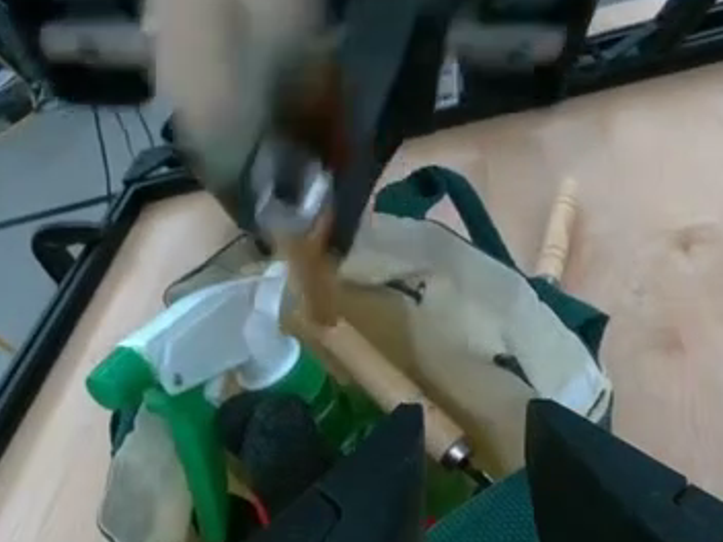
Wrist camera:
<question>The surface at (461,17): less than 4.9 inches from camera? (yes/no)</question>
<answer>no</answer>
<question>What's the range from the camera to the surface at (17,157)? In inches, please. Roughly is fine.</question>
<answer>145 inches or so.</answer>
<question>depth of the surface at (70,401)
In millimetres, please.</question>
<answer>Maybe 478 millimetres.</answer>
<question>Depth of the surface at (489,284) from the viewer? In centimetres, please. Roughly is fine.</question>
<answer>The camera is 23 centimetres from the surface at (489,284).</answer>
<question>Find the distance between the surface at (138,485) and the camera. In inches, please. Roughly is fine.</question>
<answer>Approximately 8 inches.</answer>
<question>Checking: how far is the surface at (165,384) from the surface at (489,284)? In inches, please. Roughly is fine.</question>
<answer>Around 4 inches, point to point.</answer>
